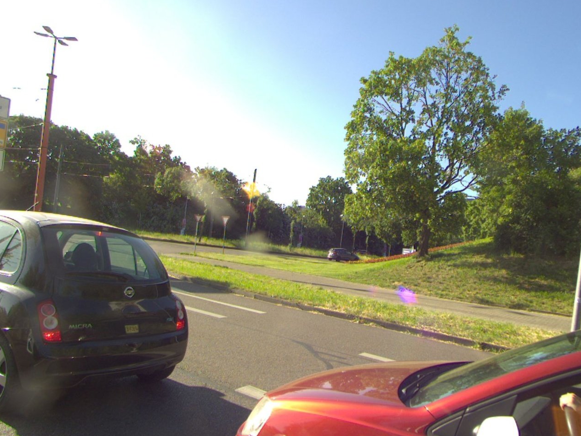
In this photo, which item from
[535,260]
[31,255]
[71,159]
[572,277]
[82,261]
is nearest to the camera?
[31,255]

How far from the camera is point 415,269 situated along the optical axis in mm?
22524

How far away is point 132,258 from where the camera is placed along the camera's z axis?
4130mm

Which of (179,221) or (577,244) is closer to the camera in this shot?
(577,244)

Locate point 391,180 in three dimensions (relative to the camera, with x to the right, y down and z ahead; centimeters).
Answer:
(506, -175, 2257)

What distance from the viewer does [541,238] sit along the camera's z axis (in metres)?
20.0

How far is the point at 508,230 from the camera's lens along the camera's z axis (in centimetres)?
2195

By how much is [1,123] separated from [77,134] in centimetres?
5122

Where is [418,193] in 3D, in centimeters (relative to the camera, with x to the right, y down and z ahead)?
(555, -102, 1958)

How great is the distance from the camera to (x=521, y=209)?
71.6 ft

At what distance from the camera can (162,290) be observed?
4259 mm

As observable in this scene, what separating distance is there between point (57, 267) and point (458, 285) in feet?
57.8

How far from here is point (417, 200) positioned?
19602 mm

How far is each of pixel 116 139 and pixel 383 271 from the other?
6329cm

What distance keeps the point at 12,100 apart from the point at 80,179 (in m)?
46.5

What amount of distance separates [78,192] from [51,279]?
225 ft

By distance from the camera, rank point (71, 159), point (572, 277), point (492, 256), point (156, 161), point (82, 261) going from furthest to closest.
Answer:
point (156, 161) → point (71, 159) → point (492, 256) → point (572, 277) → point (82, 261)

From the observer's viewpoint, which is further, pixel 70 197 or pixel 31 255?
pixel 70 197

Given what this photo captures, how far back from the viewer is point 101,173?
222 feet

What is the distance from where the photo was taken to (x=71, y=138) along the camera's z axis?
67417 millimetres

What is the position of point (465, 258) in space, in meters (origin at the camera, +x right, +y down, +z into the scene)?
(8.78, 1.95, 22.23)

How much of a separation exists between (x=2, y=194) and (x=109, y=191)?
1453cm
